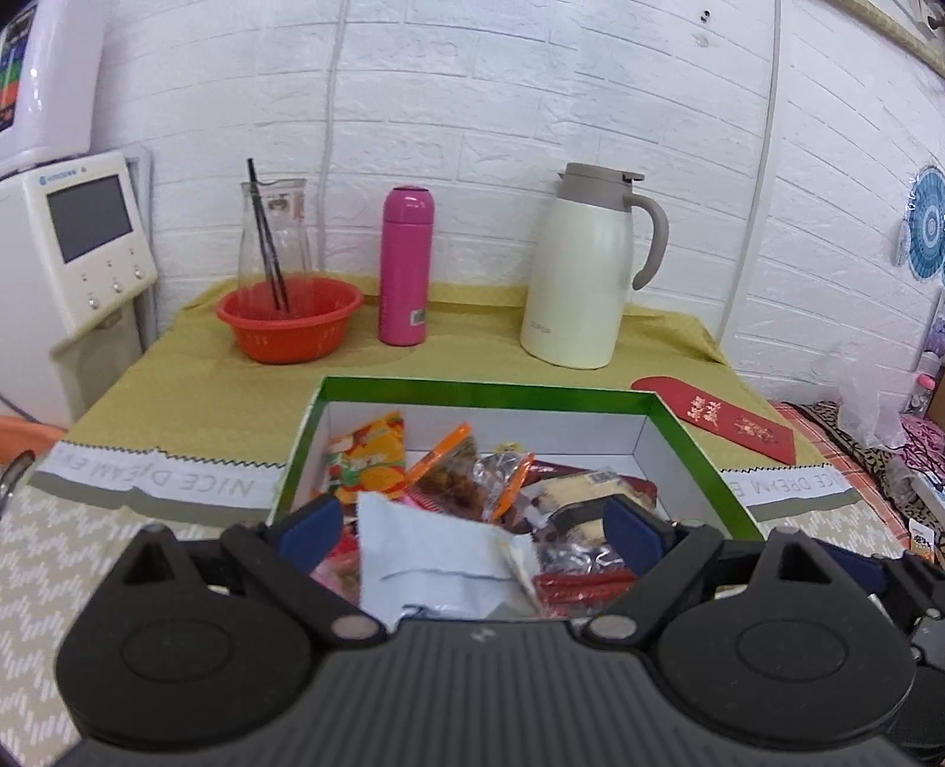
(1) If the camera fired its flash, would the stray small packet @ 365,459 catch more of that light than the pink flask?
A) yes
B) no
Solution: A
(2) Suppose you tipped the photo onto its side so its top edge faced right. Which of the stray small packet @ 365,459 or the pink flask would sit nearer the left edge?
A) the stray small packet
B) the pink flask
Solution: A
